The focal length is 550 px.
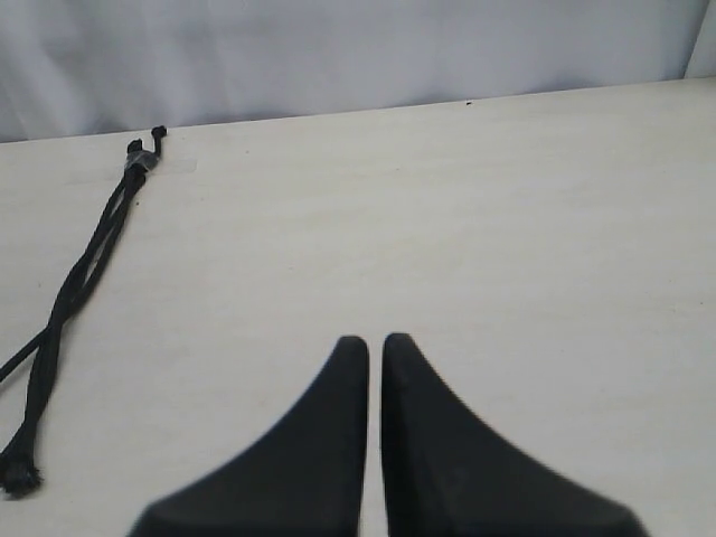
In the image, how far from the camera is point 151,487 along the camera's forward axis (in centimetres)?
29.9

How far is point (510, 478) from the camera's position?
6.4cm

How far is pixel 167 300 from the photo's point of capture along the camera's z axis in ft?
1.39

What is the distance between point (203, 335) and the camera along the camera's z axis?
0.39m

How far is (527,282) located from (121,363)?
293 mm

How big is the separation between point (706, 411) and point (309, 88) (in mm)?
526

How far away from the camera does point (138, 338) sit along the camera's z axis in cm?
39.2

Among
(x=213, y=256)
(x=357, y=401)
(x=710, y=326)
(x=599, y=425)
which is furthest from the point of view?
(x=213, y=256)

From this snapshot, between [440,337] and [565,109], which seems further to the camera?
[565,109]

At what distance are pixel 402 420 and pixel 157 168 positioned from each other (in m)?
0.58

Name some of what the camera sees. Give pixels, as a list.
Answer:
- cord [84, 270]

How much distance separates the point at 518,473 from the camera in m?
0.07

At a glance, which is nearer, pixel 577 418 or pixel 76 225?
pixel 577 418

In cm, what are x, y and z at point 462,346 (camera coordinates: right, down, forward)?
(7.0, 6.6, 36.5)

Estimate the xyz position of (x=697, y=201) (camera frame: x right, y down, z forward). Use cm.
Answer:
(29.5, -3.8, 48.1)

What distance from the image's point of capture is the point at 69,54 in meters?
0.63

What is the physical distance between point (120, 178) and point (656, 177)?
534mm

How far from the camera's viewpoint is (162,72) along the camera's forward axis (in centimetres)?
65.2
